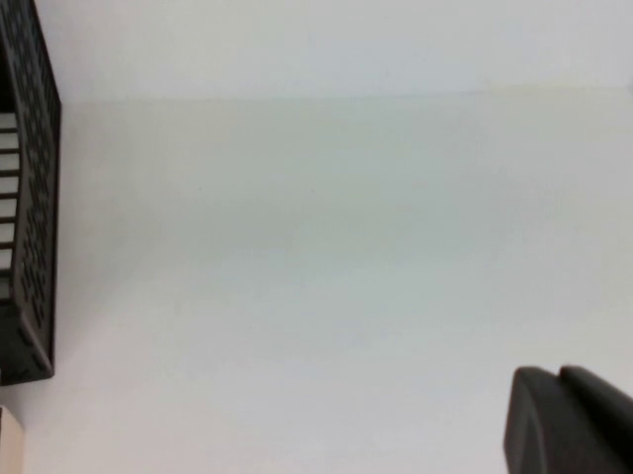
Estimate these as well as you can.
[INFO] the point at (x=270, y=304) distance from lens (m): 0.466
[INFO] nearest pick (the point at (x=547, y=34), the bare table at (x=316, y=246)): bare table at (x=316, y=246)
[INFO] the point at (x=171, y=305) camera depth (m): 0.453
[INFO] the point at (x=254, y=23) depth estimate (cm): 52.6
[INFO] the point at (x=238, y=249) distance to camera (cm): 49.0
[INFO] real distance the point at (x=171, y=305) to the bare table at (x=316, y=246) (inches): 5.1
